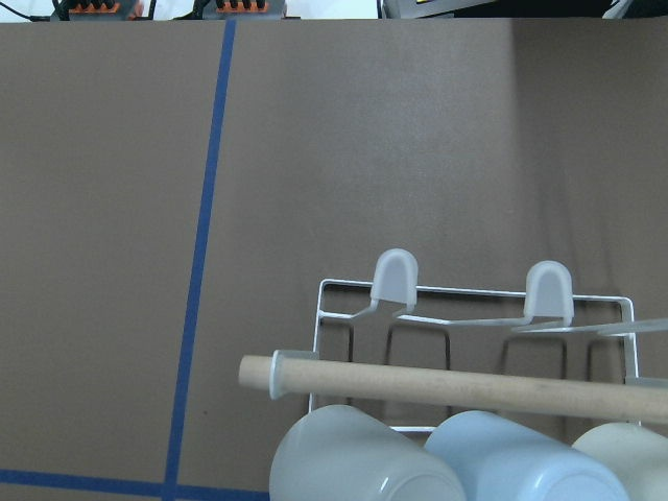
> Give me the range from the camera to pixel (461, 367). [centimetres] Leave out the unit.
35.7
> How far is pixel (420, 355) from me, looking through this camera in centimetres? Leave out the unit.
36.2
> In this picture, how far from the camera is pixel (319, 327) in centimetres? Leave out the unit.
37.3
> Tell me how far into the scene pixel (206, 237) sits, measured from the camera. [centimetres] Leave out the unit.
39.8
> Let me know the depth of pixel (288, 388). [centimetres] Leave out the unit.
19.9
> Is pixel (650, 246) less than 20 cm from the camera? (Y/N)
N
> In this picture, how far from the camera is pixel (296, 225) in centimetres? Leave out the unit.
39.5
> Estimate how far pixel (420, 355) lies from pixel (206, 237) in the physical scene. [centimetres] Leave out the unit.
19.6
